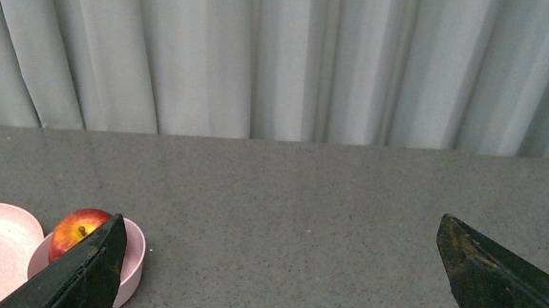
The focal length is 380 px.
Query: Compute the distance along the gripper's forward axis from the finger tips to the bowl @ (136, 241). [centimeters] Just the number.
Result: 22.7
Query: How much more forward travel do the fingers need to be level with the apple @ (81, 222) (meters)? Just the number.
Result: 0.208
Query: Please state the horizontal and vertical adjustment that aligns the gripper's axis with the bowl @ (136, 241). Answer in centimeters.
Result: left by 12.7 and down by 23.5
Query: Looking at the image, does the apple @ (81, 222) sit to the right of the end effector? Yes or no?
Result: No
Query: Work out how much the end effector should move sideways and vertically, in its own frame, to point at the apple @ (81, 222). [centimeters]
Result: left by 17.0 and down by 19.1
